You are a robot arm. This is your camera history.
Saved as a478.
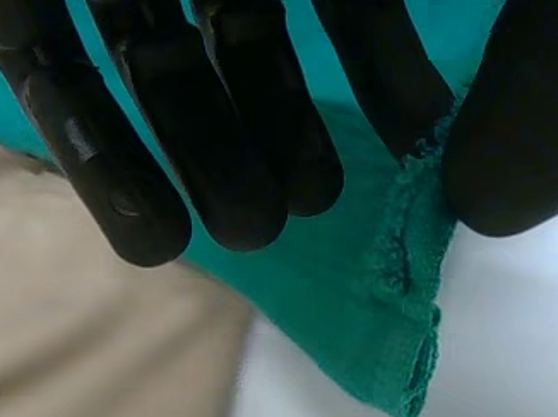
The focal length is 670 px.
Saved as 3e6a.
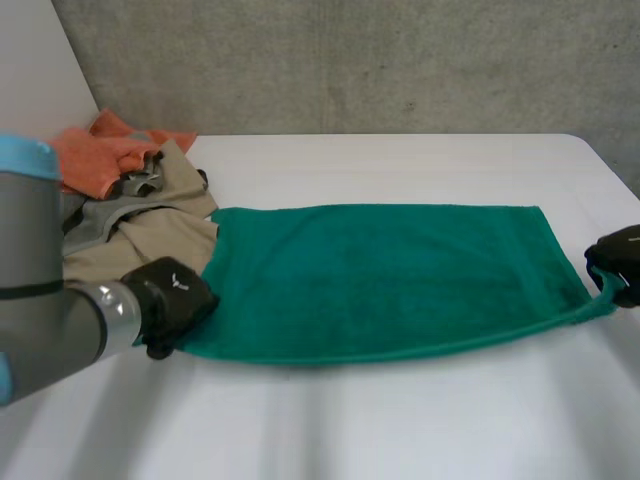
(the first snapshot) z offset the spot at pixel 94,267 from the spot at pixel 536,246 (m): 0.075
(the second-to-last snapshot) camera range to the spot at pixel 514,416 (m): 0.155
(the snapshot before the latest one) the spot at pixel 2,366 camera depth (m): 0.232
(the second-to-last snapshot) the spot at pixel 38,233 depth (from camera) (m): 0.266
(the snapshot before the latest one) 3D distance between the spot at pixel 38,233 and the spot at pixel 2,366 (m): 0.056
